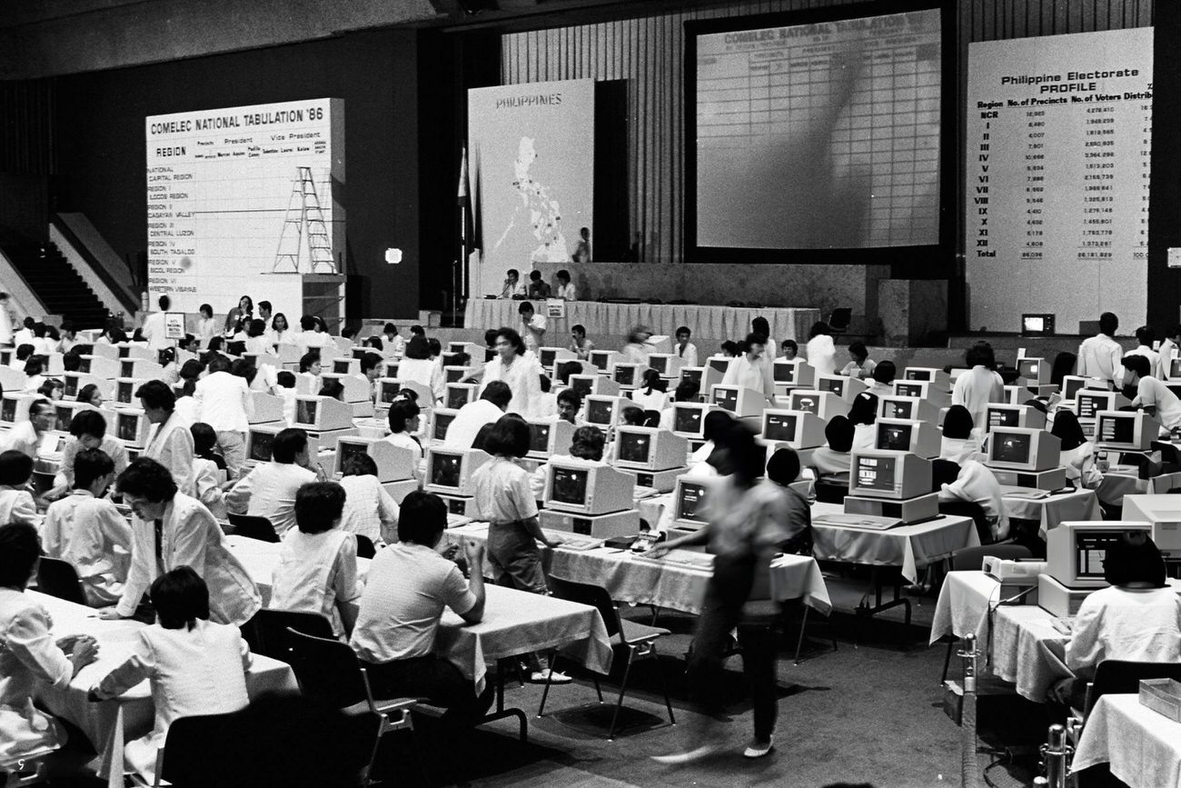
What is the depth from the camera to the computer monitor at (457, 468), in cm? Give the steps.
Edges: (425, 457), (490, 457)
True size across the line of sight ≈ 38.4 cm
Size in the image = 490 - 425 = 65 px
Focal length ≈ 1430 px
Distance = focal length × true size / size in the image = 1430 × 38.4 / 65 = 844.8 cm
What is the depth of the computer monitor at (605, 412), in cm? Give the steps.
Edges: (584, 404), (635, 404)
True size across the line of sight ≈ 39.8 cm
Size in the image = 635 - 584 = 51 px
Distance = focal length × true size / size in the image = 1430 × 39.8 / 51 = 1116.0 cm
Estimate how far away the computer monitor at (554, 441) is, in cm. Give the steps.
Edges: (529, 426), (576, 426)
True size across the line of sight ≈ 32.4 cm
Size in the image = 576 - 529 = 47 px
Distance = focal length × true size / size in the image = 1430 × 32.4 / 47 = 985.8 cm
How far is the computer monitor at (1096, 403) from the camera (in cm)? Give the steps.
Edges: (1075, 403), (1116, 403)
True size across the line of sight ≈ 33.0 cm
Size in the image = 1116 - 1075 = 41 px
Distance = focal length × true size / size in the image = 1430 × 33.0 / 41 = 1151.0 cm
